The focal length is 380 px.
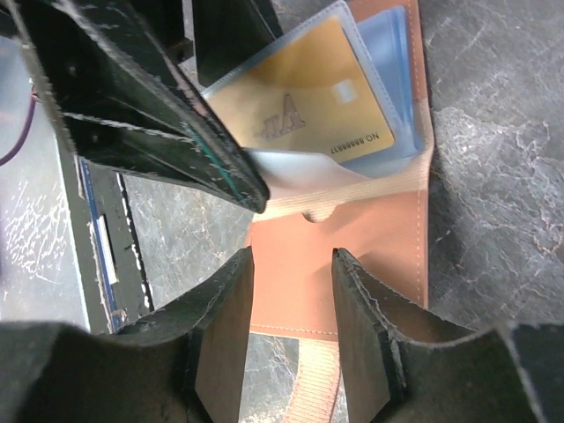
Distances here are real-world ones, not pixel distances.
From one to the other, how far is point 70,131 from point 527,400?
0.513 feet

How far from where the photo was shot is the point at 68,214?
43.0 centimetres

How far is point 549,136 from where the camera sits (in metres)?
0.127

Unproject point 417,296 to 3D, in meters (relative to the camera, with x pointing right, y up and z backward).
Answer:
(0.053, -0.033, -0.146)

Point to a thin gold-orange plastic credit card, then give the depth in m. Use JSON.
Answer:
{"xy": [313, 97], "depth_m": 0.159}

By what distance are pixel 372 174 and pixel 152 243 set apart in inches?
8.26

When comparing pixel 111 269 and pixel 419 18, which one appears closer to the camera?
pixel 419 18

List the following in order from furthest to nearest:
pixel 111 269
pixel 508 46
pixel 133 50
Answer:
pixel 111 269 → pixel 508 46 → pixel 133 50

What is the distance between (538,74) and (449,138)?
36 mm

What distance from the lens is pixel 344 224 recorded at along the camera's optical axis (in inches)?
6.82

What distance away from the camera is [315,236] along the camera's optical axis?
7.26 inches

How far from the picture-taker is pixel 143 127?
0.139m

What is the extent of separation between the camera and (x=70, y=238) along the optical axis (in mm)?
426

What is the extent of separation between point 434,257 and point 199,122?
0.105 metres

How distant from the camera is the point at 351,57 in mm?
142

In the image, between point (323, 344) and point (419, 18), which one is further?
point (323, 344)

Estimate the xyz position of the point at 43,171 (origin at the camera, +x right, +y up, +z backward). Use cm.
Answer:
(-30.5, 5.1, -49.6)

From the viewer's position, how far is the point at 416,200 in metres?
0.150
